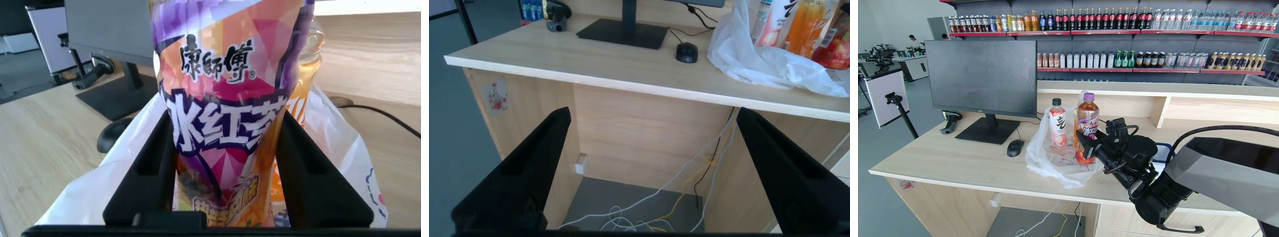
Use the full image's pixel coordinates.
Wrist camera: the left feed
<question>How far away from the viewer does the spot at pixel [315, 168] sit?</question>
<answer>8.6cm</answer>
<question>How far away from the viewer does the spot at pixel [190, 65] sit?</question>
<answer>7.3cm</answer>
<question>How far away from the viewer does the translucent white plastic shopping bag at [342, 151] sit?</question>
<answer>20.9cm</answer>
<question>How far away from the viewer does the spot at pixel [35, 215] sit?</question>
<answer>26.5cm</answer>
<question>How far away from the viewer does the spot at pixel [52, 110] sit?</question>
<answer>53.4cm</answer>
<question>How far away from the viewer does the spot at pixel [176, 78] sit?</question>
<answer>7.8cm</answer>
